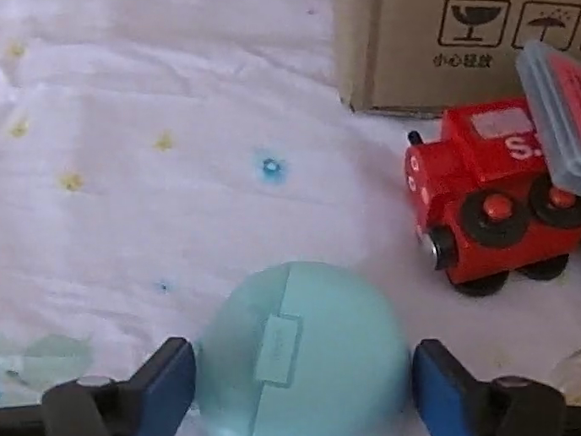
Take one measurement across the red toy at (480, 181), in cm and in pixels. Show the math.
Actual span ≈ 5.6 cm
Endpoints: (442, 120), (541, 279)
Span in pixels = sqrt((541 - 442)^2 + (279 - 120)^2) = 187 px
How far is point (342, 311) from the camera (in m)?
0.138
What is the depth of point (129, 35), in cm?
23.7
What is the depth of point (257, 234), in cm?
18.8
